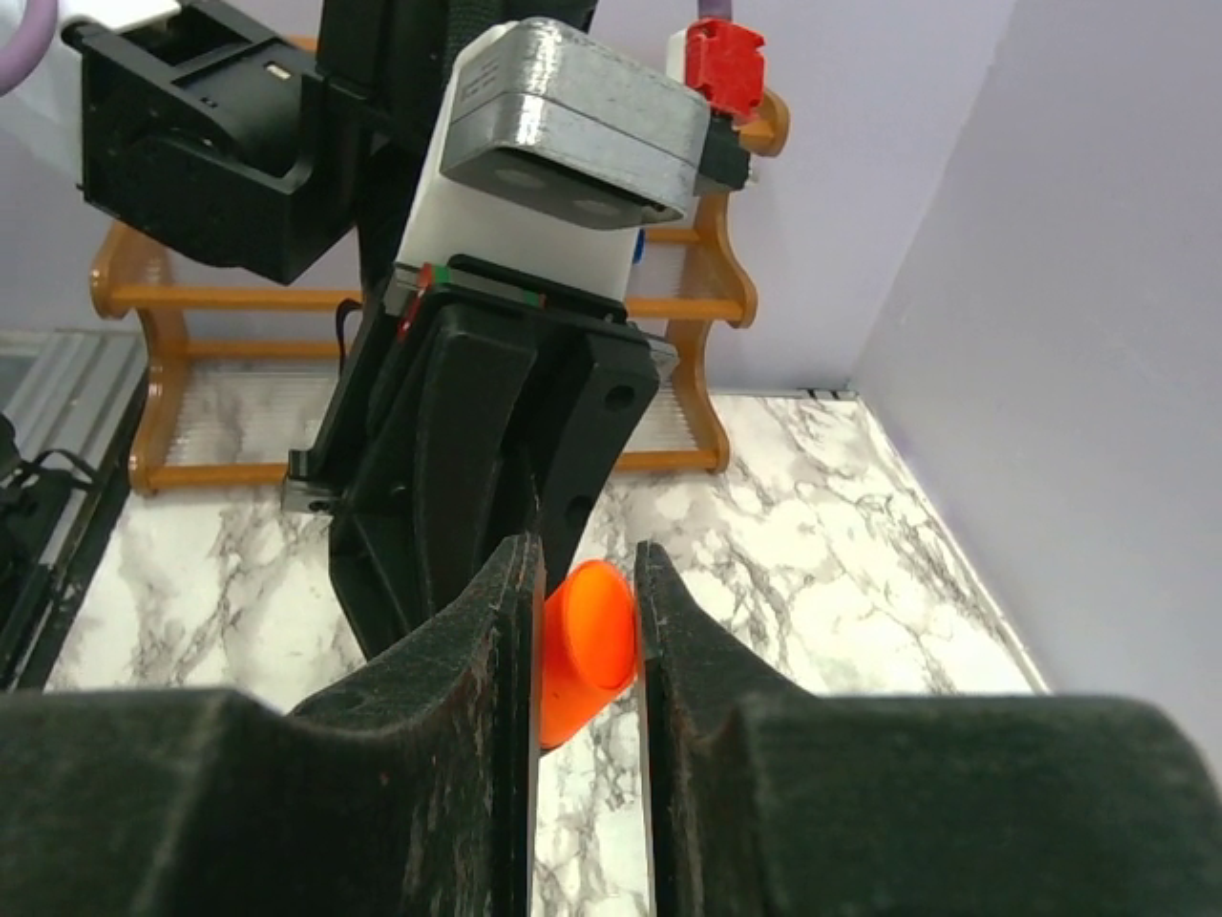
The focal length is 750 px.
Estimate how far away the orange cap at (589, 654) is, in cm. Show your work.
Physical span ≈ 2.9 cm
Opposite edges: (587, 720), (592, 562)
Apparent span = sqrt((592 - 587)^2 + (720 - 562)^2) = 158 px
Depth = focal length * physical span / apparent span = 750 * 2.9 / 158 = 13.8 cm
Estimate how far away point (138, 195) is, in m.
0.234
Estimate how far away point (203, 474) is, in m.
0.581
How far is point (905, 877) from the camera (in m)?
0.029
